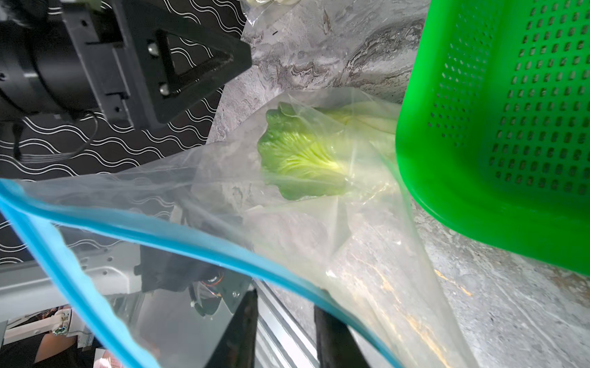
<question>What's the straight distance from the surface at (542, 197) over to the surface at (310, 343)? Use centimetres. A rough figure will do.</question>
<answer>28 cm.</answer>
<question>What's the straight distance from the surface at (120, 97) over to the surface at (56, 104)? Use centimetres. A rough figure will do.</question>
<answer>6 cm.</answer>
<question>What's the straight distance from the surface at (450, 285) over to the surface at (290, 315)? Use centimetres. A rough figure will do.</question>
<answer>21 cm.</answer>
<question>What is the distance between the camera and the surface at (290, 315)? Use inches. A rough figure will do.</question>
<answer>13 in.</answer>
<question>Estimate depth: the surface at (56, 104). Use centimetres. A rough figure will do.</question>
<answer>16 cm.</answer>
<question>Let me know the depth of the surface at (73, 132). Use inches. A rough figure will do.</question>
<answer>19 in.</answer>
